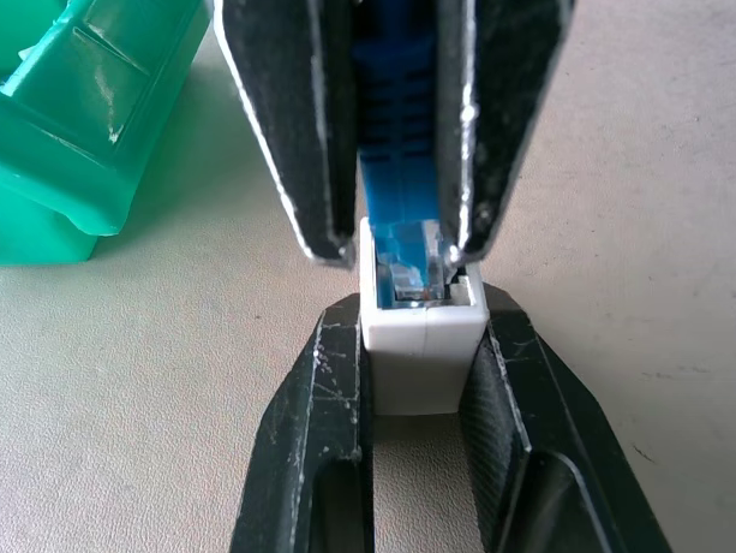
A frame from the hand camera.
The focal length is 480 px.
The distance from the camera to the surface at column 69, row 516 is 8 cm.
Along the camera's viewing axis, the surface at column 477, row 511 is 7 cm out.
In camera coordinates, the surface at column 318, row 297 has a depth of 10 cm.
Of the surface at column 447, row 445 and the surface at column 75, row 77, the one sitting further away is the surface at column 75, row 77.
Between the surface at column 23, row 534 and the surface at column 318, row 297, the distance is 7 cm.
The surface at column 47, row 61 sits 9 cm from the camera.
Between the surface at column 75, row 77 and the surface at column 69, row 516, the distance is 9 cm.
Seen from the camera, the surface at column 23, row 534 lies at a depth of 8 cm.
